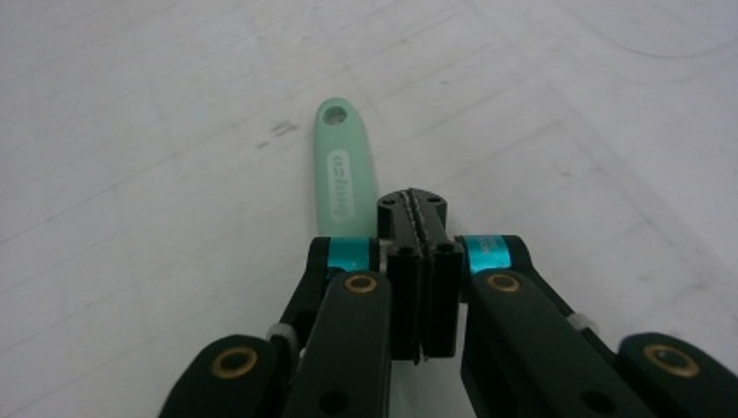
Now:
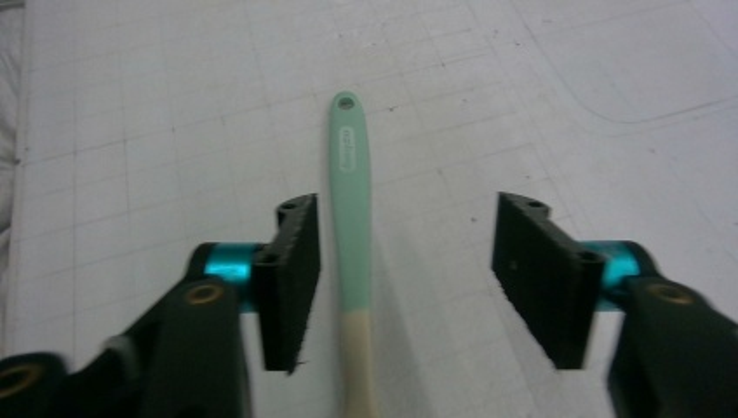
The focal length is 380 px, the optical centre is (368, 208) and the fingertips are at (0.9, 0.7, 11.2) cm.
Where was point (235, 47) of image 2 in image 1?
[126, 88]
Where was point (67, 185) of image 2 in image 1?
out of view
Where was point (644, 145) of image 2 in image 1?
[729, 81]
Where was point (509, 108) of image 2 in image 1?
[511, 78]
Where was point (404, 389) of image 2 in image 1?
out of view
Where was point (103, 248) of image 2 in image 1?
out of view
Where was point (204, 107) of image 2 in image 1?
[91, 177]
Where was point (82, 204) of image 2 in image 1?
out of view
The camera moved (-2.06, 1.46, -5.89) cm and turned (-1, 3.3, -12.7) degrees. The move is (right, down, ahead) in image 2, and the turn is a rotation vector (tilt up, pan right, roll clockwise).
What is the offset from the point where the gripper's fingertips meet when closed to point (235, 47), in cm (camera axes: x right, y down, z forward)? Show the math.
In image 1: (126, 88)
Lens distortion: small
Corrected for the turn = (126, 88) rotated by (1, -3.3, 12.7) degrees = (127, 21)
Shift in x = 127 - 235 = -108 px
Pixels from centre = 127 - 368 = -241 px
Depth = (focal length * move right - pixels from centre * move ahead) / shift = (380 * (-2.06) - (-241) * (-5.89)) / (-108) = (-782.8 - 1419.49) / (-108) = -2202.29 / (-108) = 20.4 cm
Right of the camera = (x - centre x) * depth / focal length = (235 - 368) * 20.4 / 380 = -7.1 cm
Down from the camera = (y - centre y) * depth / focal length = (47 - 208) * 20.4 / 380 = -8.6 cm
Offset = (right, down, depth) - fingertips = (-7.1, -8.6, 20.4) - (0.9, 0.7, 11.2) = (-8.0, -9.3, 9.2) cm
Between the fingers? no
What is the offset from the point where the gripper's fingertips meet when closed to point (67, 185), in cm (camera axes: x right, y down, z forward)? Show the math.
In image 1: out of view, so can't triangulate
Depth ≈ 17.1 cm
Right of the camera ≈ -13.7 cm
Down from the camera ≈ -1.0 cm
Offset = (right, down, depth) - fingertips = (-13.7, -1.0, 17.1) - (0.9, 0.7, 11.2) = (-14.6, -1.7, 5.9) cm
Between the fingers? no
